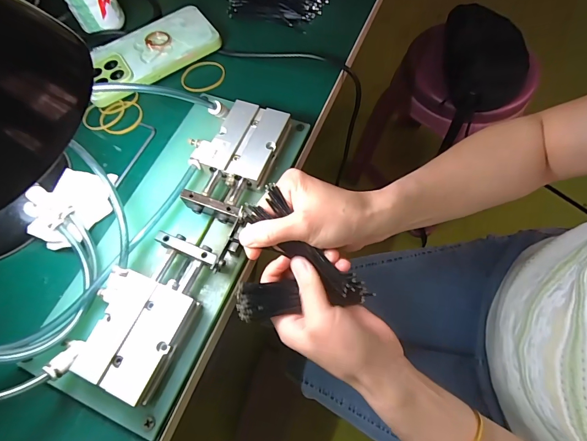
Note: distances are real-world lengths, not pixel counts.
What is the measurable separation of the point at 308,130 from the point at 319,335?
189mm

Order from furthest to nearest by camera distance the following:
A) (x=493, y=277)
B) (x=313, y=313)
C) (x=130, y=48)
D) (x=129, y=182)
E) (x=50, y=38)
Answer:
1. (x=493, y=277)
2. (x=130, y=48)
3. (x=129, y=182)
4. (x=313, y=313)
5. (x=50, y=38)

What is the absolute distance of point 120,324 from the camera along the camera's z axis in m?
0.240

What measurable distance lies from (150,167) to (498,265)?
17.61 inches

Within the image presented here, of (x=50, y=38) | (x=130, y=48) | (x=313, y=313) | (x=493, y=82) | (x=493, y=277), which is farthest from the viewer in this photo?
(x=493, y=82)

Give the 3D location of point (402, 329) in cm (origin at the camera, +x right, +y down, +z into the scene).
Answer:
(16.5, 16.4, 51.4)

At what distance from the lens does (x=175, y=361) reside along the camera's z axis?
244mm

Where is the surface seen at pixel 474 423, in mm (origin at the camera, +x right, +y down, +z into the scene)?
(130, 145, 244)

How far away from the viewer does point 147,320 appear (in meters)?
0.240

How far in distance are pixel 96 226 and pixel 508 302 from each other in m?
0.424

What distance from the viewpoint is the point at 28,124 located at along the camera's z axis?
0.150 m

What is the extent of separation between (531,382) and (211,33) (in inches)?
18.00

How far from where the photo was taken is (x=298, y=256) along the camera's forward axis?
0.265 m

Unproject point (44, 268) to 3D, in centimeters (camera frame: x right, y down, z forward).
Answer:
(-20.9, 4.0, 28.6)

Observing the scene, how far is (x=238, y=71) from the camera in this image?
0.379 m

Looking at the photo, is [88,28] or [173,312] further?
[88,28]

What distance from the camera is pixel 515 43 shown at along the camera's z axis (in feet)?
2.318

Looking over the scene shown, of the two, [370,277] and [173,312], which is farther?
[370,277]

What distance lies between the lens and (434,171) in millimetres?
298

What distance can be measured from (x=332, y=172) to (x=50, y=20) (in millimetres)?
982

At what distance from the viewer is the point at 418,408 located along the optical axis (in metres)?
0.232

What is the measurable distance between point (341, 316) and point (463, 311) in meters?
0.320

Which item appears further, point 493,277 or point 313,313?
point 493,277
